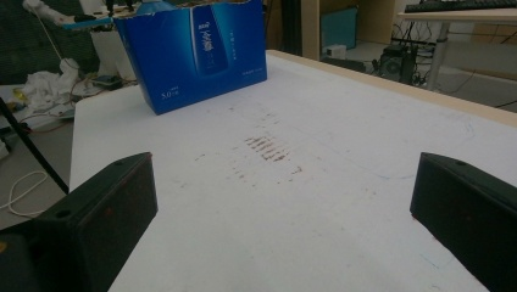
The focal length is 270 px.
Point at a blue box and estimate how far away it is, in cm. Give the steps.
Location: (194, 45)
Edges: (133, 67), (265, 44)
Size in the image = sqrt((265 - 133)^2 + (67 - 44)^2) = 134 px
True size ≈ 26.1 cm
Depth = focal length * true size / size in the image = 270 * 26.1 / 134 = 52.6 cm
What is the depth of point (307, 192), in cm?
28.4
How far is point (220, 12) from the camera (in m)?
0.48
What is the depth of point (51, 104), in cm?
291.3
